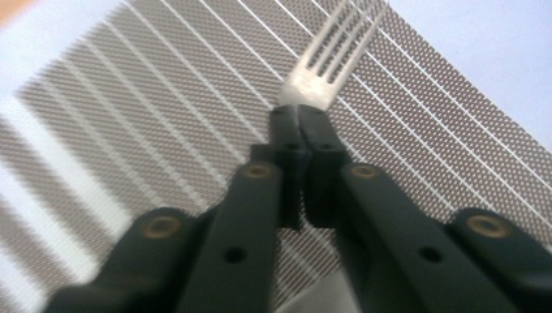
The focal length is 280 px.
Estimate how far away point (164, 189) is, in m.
0.120
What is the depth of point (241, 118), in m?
0.125
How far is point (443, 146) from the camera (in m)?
0.129
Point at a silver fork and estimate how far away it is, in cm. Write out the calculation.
Pixel: (324, 67)
Endpoints: (312, 40), (353, 66)
Apparent span = √((353 − 312)² + (66 − 40)²) = 49 px
Real span ≈ 2.2 cm
Distance = focal length × real span / apparent span = 280 × 2.2 / 49 = 12.6 cm
